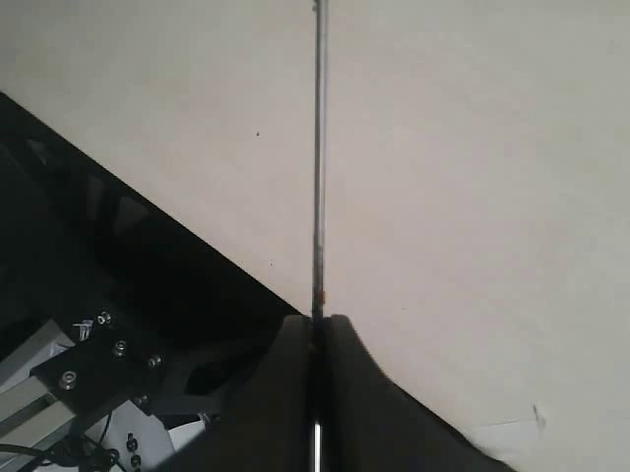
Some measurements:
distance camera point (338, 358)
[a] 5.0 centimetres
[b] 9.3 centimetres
b

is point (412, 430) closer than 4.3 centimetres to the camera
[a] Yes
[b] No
b

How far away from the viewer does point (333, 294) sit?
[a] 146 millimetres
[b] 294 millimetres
b

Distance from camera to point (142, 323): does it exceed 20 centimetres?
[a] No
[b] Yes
b

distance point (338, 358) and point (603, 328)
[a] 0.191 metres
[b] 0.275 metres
a

